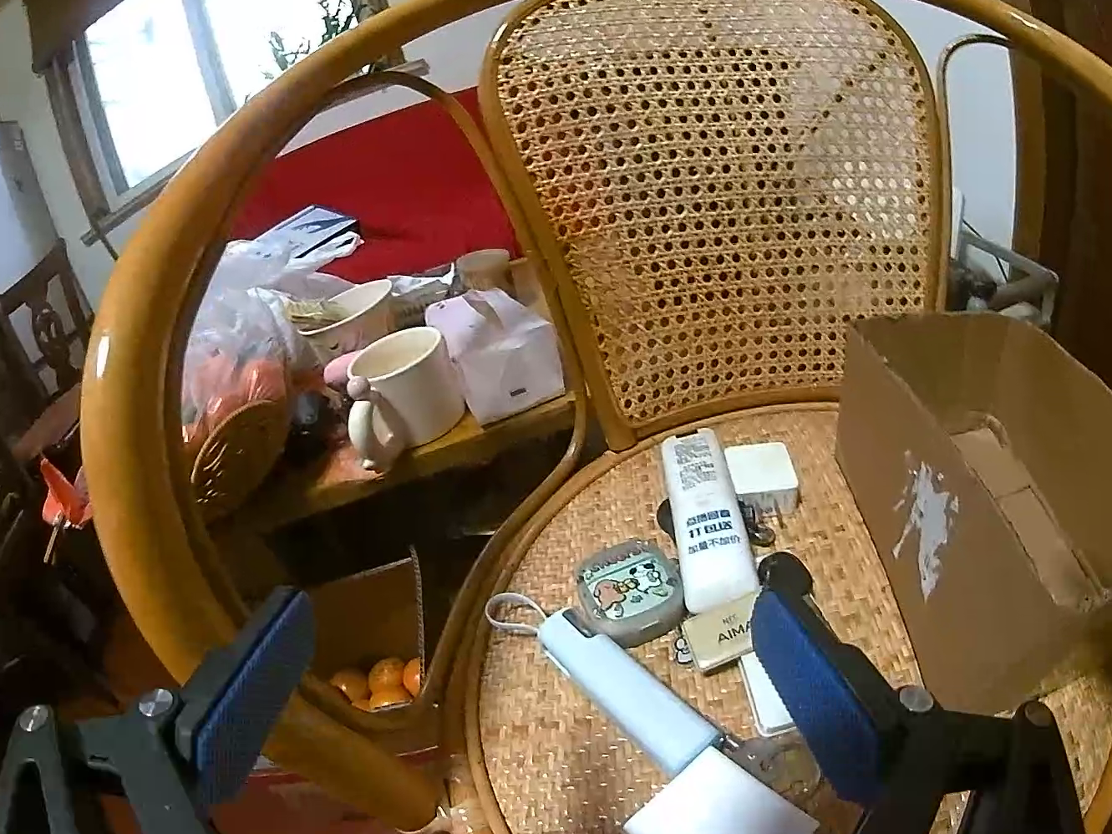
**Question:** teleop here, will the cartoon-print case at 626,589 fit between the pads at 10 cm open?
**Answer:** Yep

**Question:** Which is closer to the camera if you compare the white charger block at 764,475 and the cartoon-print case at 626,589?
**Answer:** That's the cartoon-print case.

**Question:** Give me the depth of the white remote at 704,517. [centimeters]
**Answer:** The depth is 28.4 cm.

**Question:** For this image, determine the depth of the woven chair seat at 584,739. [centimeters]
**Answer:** 22.9 cm.

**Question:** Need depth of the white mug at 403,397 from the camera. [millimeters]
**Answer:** About 463 mm.

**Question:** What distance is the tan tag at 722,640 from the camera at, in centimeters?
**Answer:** 23.7 cm, roughly.

